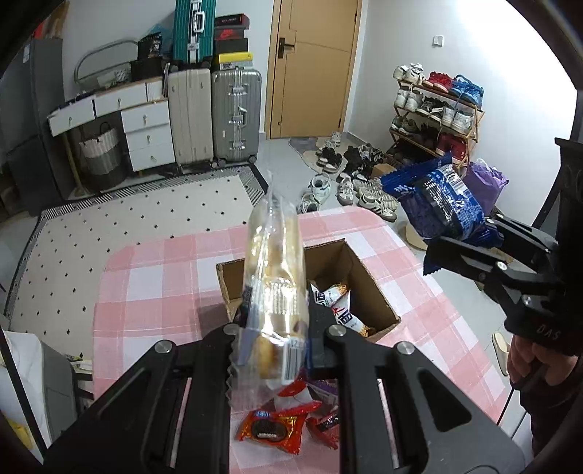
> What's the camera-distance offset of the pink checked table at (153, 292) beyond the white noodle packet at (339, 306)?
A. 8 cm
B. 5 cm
A. 8 cm
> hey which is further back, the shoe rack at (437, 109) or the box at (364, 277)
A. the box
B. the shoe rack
B. the shoe rack
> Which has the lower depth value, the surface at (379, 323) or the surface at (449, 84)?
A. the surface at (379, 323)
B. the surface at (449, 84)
A. the surface at (379, 323)
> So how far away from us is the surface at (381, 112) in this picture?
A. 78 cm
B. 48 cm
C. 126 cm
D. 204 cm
D. 204 cm
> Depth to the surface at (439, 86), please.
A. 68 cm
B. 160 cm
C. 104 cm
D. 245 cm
C. 104 cm
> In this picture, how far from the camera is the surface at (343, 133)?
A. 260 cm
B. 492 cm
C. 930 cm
A. 260 cm
